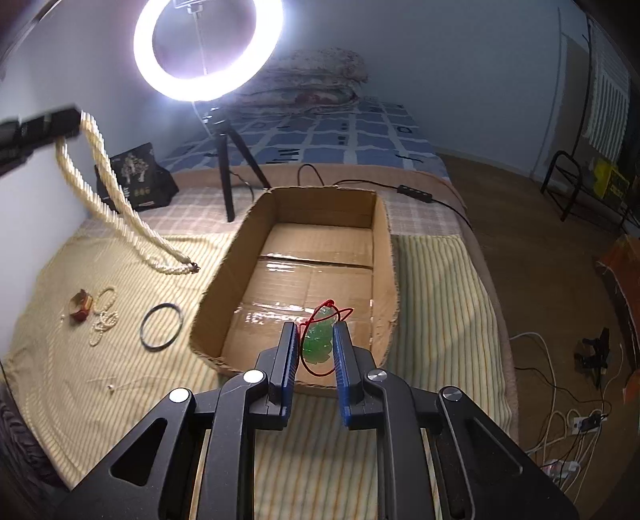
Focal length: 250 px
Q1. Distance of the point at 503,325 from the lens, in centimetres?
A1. Around 25 centimetres.

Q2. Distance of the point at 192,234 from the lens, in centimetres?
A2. Around 39 centimetres.

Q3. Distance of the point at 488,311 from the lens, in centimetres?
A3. Around 25 centimetres.

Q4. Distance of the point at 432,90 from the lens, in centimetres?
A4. Around 109 centimetres.

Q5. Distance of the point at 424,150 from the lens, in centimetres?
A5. Around 64 centimetres.

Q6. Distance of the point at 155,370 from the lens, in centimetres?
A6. Around 23 centimetres.

